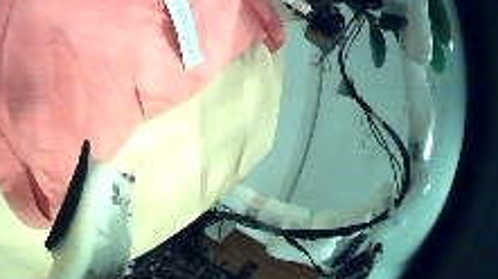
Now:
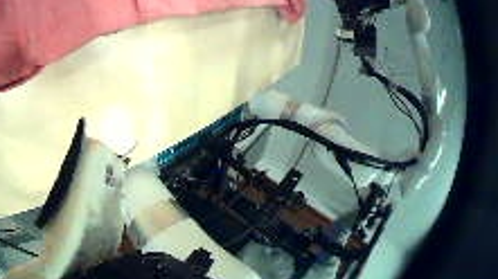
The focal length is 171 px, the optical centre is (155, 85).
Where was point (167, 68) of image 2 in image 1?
[138, 213]
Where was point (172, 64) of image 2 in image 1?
[142, 210]
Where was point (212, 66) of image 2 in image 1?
[179, 198]
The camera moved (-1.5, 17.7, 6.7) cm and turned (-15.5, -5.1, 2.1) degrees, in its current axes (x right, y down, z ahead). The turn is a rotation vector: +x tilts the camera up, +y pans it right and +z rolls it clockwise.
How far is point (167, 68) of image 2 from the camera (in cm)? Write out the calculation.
Same point in image 1: (138, 213)
Lens distortion: too large to triangulate
Estimated depth ≈ 24.4 cm
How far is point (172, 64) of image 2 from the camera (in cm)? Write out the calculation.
Same point in image 1: (142, 210)
Lens distortion: too large to triangulate
Estimated depth ≈ 24.6 cm
